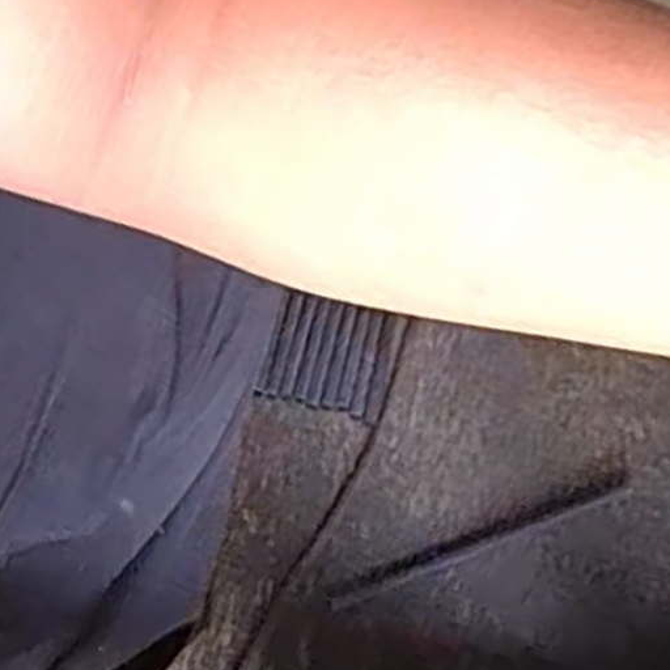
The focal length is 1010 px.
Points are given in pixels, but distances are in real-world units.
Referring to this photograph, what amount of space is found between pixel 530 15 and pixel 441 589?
1.903 ft

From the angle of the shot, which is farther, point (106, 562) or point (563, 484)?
point (563, 484)

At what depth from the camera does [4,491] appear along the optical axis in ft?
1.156

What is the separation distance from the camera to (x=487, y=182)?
0.804 feet

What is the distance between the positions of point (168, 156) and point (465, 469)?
0.608m

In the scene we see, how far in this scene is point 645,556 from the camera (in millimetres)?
804

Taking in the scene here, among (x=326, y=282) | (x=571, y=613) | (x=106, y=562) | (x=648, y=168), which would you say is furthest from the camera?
(x=571, y=613)

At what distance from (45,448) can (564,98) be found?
212 millimetres

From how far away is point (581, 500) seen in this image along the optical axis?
2.723 ft

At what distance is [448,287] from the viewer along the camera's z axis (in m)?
0.267

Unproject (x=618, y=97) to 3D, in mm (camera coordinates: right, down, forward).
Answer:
(59, -49, 232)

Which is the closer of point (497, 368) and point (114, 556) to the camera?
point (114, 556)

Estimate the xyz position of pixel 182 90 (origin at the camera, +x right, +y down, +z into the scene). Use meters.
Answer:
(-0.038, -0.060, 0.258)

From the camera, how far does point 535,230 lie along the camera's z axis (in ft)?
0.807

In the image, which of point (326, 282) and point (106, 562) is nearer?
point (326, 282)

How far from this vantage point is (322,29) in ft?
0.824

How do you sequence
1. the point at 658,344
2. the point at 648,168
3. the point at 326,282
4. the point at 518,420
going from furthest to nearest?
the point at 518,420 > the point at 326,282 > the point at 658,344 > the point at 648,168

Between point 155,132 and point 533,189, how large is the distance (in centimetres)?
9.4

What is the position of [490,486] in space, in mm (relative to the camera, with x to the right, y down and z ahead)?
(124, 123, 825)

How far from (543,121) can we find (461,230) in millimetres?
31

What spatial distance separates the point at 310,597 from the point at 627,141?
1.832ft

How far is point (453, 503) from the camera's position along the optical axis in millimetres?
813

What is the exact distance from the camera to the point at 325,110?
252mm
